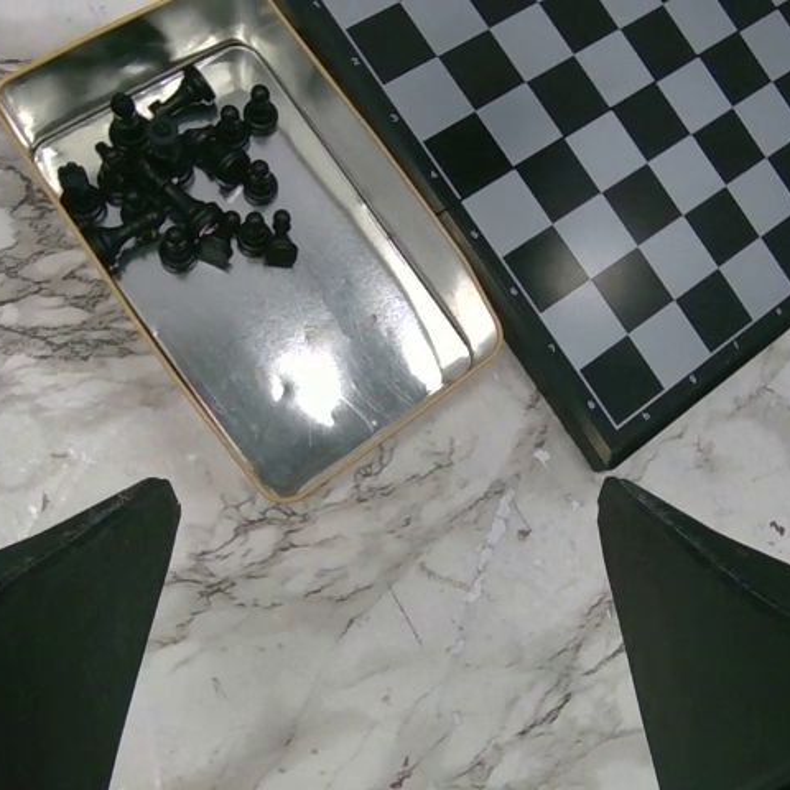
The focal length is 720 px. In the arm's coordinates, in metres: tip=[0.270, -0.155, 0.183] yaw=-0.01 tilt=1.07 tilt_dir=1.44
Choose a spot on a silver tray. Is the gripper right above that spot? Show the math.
Silver tray: at (313, 349)
Going straight down, the gripper lands at: (317, 518)
Gap right in the image ~ -0.004 m
Gap up in the image ~ 0.074 m
Image right, in the arm's axes = (cos(yaw), sin(yaw)) = (cos(-0.01), sin(-0.01)) = (1.000, -0.010)
Image up, in the arm's axes = (-sin(yaw), cos(yaw)) = (0.010, 1.000)
Move = gap right * image right + gap up * image up = -0.004 * (1.000, -0.010) + 0.074 * (0.010, 1.000) = (-0.003, 0.074) m
Target = tip + move = (0.270, -0.155) + (-0.003, 0.074) = (0.267, -0.081) m
Length of the move = sqrt((-0.003)**2 + 0.074**2) = 0.074 m
Lined up (within 0.02 m)? 0.074 >= 0.02, so no
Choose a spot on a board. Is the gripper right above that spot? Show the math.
Board: at (672, 157)
Going straight down, the gripper lands at: (317, 518)
Gap right in the image ~ 0.172 m
Gap up in the image ~ 0.179 m
Image right, in the arm's axes = (cos(yaw), sin(yaw)) = (cos(-0.01), sin(-0.01)) = (1.000, -0.010)
Image up, in the arm's axes = (-sin(yaw), cos(yaw)) = (0.010, 1.000)
Move = gap right * image right + gap up * image up = 0.172 * (1.000, -0.010) + 0.179 * (0.010, 1.000) = (0.174, 0.177) m
Target = tip + move = (0.270, -0.155) + (0.174, 0.177) = (0.444, 0.022) m
Length of the move = sqrt(0.174**2 + 0.177**2) = 0.248 m
Lined up (within 0.02 m)? 0.248 >= 0.02, so no
